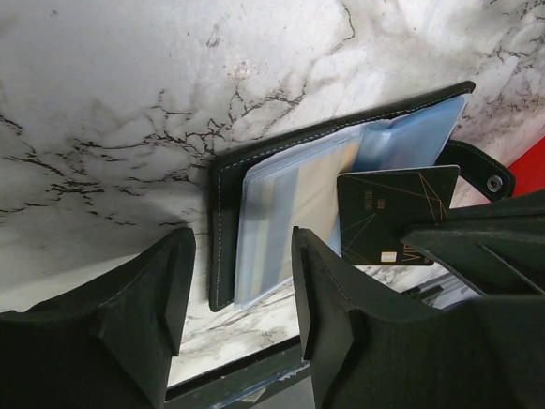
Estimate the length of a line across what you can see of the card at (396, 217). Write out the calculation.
Physical size ≈ 5.4 cm
Edges: (339, 222), (447, 214)
Size in the image = √((447 − 339)² + (222 − 214)²) = 108 px
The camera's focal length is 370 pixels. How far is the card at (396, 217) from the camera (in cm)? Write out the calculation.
Depth = focal length × physical size ÷ size in the image = 370 × 5.4 ÷ 108 = 18.5 cm
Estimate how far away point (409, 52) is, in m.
0.151
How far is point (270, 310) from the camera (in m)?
0.262
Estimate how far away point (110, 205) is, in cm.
12.0
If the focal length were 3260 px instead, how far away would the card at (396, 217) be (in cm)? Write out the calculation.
Depth = focal length × physical size ÷ size in the image = 3260 × 5.4 ÷ 108 = 163.0 cm
